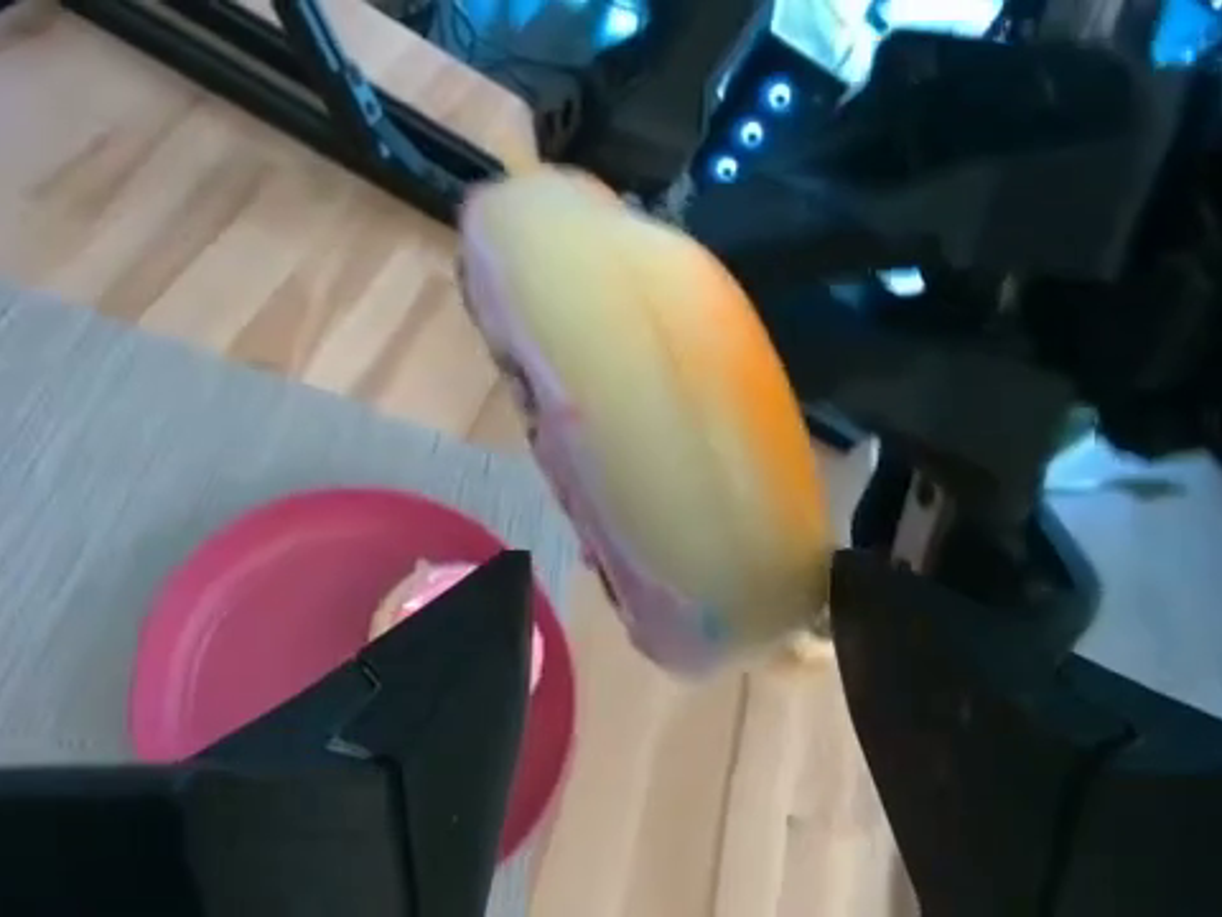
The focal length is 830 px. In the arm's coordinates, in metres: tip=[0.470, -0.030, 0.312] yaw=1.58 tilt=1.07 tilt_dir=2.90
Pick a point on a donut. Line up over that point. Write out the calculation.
Donut: pixel (640, 383)
Where the gripper would land: (701, 595)
Error right in the picture: about -0.016 m
Error up in the picture: about 0.017 m
Picture right, in the arm's axes = (cos(yaw), sin(yaw)) = (cos(1.58), sin(1.58)) = (-0.009, 1.000)
Picture up, in the arm's axes = (-sin(yaw), cos(yaw)) = (-1.000, -0.009)
Move = error right * picture right + error up * picture up = -0.016 * (-0.009, 1.000) + 0.017 * (-1.000, -0.009) = (-0.017, -0.016) m
New position = tip + move = (0.470, -0.030) + (-0.017, -0.016) = (0.453, -0.046) m
Distance to move = sqrt((-0.017)^2 + (-0.016)^2) = 0.023 m
Lined up before the move (within 0.02 m)? 0.023 >= 0.02, so no
